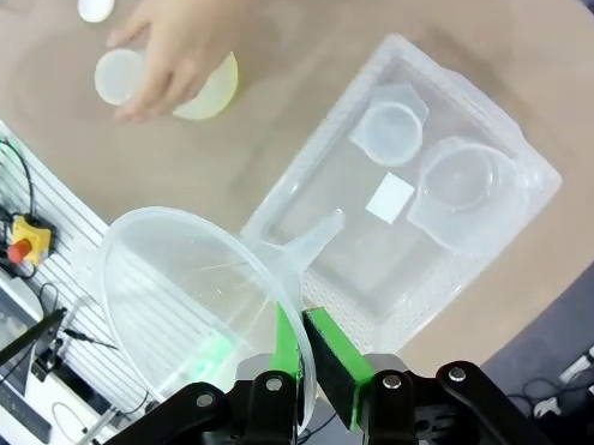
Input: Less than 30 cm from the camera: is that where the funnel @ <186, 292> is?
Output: Yes.
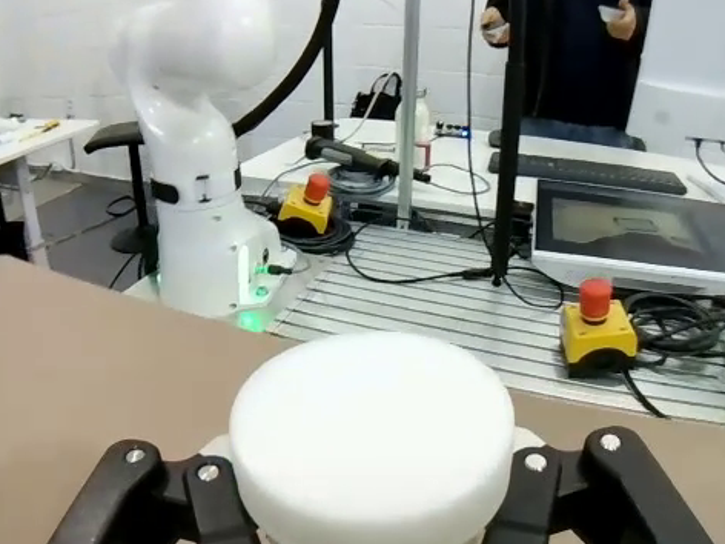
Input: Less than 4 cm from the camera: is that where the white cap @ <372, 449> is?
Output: No.
